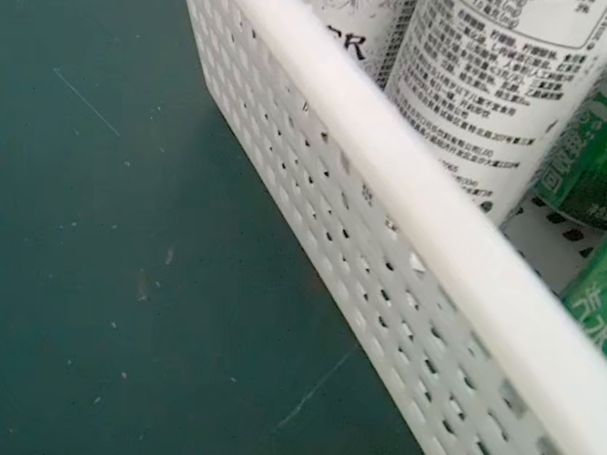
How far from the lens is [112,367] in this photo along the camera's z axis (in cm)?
18.1

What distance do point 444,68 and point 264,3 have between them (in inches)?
2.29

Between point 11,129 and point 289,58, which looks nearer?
point 289,58

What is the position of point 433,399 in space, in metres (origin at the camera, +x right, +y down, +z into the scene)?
(0.033, 0.043, 0.164)

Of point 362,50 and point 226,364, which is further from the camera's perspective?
point 362,50

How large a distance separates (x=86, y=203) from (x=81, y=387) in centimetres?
7.3

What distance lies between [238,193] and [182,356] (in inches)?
2.85

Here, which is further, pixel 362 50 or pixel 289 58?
pixel 362 50

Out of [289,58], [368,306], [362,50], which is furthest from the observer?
[362,50]

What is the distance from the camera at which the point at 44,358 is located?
0.586 feet

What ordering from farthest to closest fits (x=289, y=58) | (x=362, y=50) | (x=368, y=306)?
(x=362, y=50)
(x=368, y=306)
(x=289, y=58)

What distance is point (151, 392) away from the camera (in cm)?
17.9

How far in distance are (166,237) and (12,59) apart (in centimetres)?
12.1

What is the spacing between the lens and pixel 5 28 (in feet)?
0.931

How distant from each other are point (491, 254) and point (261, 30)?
3.07 inches

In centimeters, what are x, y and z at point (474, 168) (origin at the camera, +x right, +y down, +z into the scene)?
(5.1, -1.6, 19.7)

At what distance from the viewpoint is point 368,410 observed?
0.620 ft

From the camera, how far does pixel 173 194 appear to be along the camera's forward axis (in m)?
0.233

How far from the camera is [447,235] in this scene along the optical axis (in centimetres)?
12.0

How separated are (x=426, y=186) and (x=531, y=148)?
0.081 metres

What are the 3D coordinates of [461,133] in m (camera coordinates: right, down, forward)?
(0.045, -0.026, 0.191)

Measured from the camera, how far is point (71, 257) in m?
0.205

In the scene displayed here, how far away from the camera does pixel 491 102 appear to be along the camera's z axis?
0.182m
